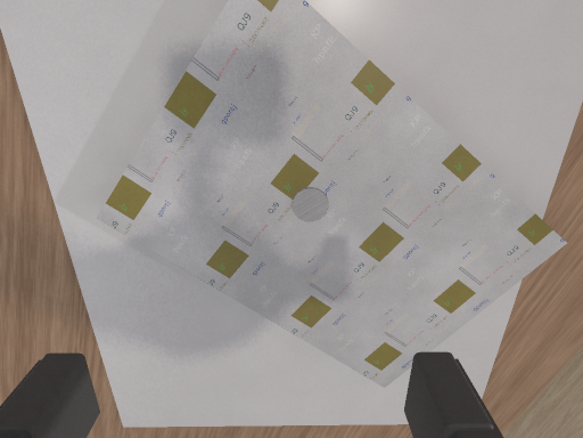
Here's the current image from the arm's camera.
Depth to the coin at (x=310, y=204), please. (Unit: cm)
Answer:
19.7 cm
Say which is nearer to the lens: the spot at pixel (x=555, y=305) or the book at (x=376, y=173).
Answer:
the book at (x=376, y=173)
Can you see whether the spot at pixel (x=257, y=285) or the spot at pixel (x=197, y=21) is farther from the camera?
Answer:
the spot at pixel (x=257, y=285)
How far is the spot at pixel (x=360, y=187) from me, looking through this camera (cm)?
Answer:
19.5 cm
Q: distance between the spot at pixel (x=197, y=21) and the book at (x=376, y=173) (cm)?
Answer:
11.5 cm
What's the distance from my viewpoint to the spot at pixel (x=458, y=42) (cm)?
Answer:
17.6 cm
